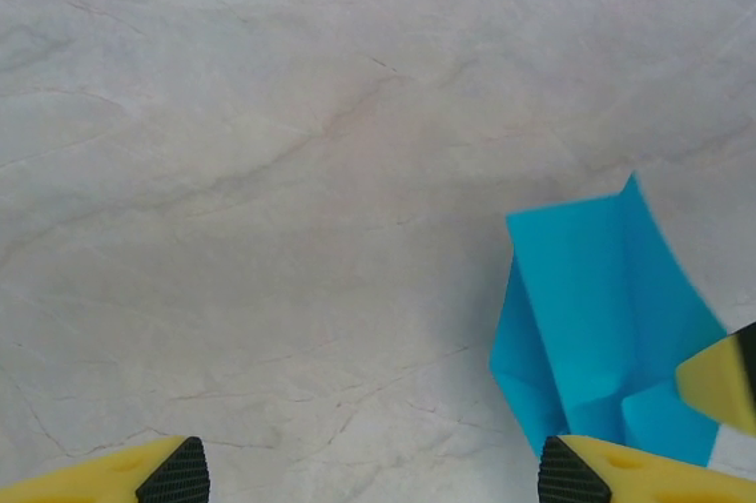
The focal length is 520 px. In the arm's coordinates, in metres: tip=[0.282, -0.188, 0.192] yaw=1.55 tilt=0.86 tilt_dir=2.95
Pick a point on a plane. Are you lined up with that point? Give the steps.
Plane: at (600, 320)
Spot straight below the gripper: (299, 474)
Error right in the image: about 0.127 m
Error up in the image: about 0.064 m
Image right, in the arm's axes = (cos(yaw), sin(yaw)) = (cos(1.55), sin(1.55)) = (0.021, 1.000)
Image up, in the arm's axes = (-sin(yaw), cos(yaw)) = (-1.000, 0.021)
Move = error right * image right + error up * image up = 0.127 * (0.021, 1.000) + 0.064 * (-1.000, 0.021) = (-0.061, 0.128) m
New position = tip + move = (0.282, -0.188) + (-0.061, 0.128) = (0.221, -0.060) m
Distance to move = sqrt((-0.061)^2 + 0.128^2) = 0.142 m
Lined up (within 0.02 m)? 0.142 >= 0.02, so no
